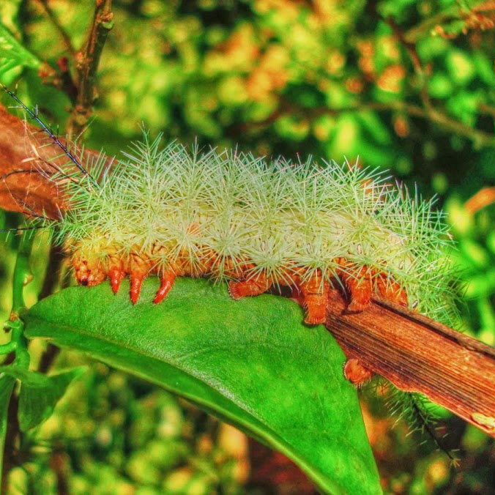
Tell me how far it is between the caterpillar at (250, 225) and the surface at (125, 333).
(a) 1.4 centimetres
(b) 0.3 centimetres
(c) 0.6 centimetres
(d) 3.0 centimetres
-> d
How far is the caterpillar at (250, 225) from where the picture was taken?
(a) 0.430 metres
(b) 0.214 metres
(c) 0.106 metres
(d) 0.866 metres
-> c
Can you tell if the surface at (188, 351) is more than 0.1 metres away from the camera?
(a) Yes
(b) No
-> b
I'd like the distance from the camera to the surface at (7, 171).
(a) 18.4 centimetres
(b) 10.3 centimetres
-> b
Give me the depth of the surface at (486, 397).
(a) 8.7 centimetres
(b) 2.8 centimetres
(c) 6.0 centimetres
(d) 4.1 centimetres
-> a
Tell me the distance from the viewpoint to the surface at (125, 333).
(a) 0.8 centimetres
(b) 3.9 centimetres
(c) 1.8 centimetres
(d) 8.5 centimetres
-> d
